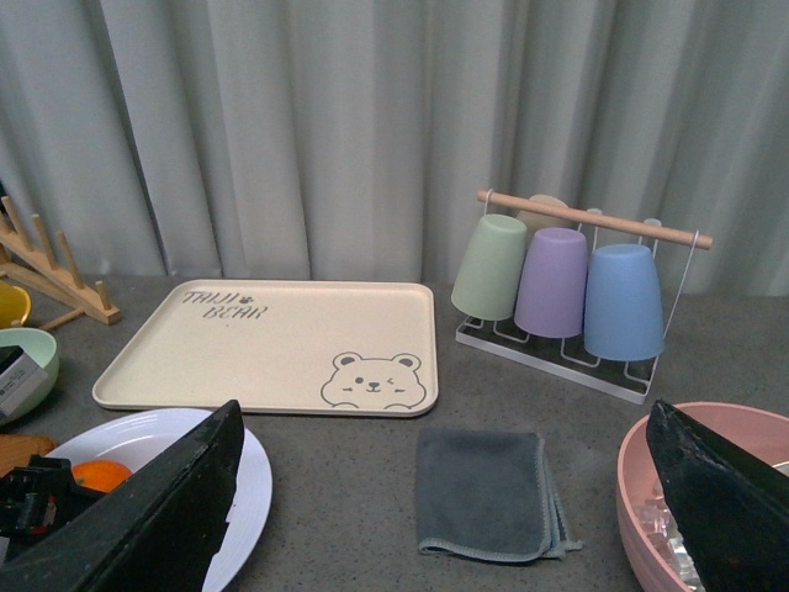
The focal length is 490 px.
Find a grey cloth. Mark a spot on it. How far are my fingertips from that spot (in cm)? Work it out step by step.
Where the fingertips would meet: at (433, 412), depth ≈ 10.0 cm
Grey cloth: at (488, 506), depth ≈ 41.6 cm
Ahead = object depth − fingertip depth = 41.6 − 10.0 = 31.6 cm
Right of the fingertips ≈ 7.2 cm
Down from the fingertips ≈ 15.1 cm
Total distance = √(ahead² + right² + down²) = √(31.6² + 7.2² + 15.1²) = 35.8 cm
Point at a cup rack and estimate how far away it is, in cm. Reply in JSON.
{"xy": [562, 358], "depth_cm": 59.9}
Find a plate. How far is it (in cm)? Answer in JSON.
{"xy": [130, 440], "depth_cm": 45.1}
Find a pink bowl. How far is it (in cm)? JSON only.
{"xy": [757, 431], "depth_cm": 38.9}
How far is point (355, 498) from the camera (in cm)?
43.1
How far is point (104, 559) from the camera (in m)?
0.061
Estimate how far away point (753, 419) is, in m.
0.387
